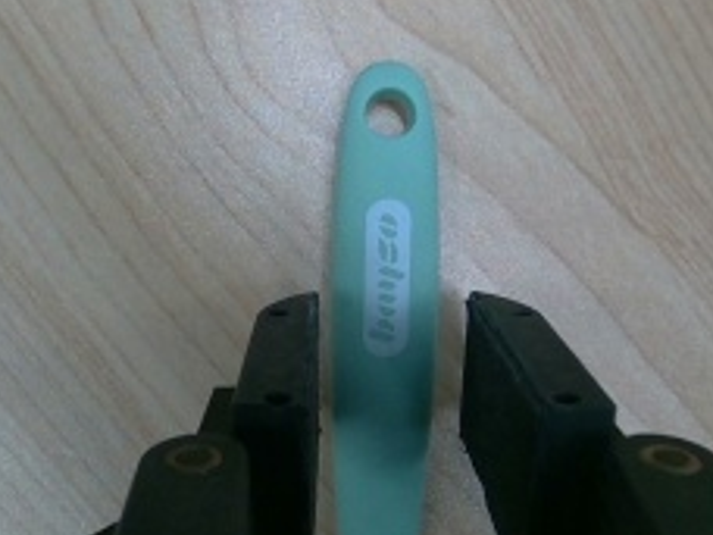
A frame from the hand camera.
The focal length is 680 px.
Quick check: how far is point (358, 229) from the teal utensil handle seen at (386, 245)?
0.4cm
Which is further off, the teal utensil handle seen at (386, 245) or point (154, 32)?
point (154, 32)
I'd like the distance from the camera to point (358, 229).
9.2cm
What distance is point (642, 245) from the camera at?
11.9cm
